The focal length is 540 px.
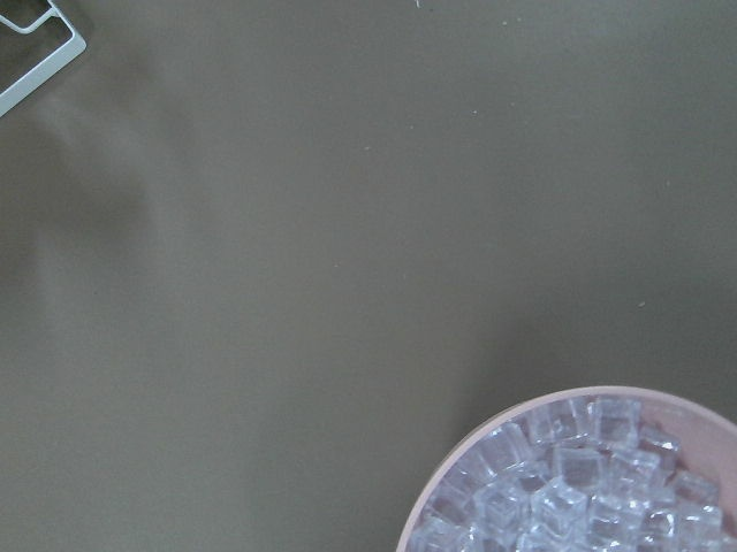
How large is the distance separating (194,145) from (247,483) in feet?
0.721

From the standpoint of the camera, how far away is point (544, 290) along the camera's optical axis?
0.340m

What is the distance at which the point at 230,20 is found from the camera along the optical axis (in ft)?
1.182

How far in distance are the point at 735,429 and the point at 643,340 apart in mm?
105

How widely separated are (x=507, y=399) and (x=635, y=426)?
0.280 ft

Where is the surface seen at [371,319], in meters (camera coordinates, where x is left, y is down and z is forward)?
(-0.001, 0.025, 0.340)

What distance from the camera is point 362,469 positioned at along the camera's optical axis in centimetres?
33.2

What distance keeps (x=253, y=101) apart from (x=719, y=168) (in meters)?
0.306

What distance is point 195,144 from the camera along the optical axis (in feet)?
1.158

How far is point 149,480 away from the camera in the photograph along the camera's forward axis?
0.333m

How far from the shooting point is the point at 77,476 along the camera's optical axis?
33.4 cm

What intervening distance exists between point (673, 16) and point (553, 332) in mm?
227

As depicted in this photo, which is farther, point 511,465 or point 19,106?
point 19,106

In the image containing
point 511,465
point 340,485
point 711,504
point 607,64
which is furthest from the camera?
point 607,64

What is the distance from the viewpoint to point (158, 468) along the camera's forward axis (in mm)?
334

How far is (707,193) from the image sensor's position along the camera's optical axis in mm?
343

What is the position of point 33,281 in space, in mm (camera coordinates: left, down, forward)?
(217, 1, 347)

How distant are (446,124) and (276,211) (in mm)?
124

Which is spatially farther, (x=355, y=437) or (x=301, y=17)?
(x=301, y=17)

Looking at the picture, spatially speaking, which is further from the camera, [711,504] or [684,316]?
[684,316]

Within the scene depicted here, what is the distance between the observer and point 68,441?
33.7cm

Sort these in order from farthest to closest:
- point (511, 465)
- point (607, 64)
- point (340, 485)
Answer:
point (607, 64)
point (340, 485)
point (511, 465)

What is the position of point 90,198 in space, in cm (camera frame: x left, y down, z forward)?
(18.3, -5.3, 35.1)
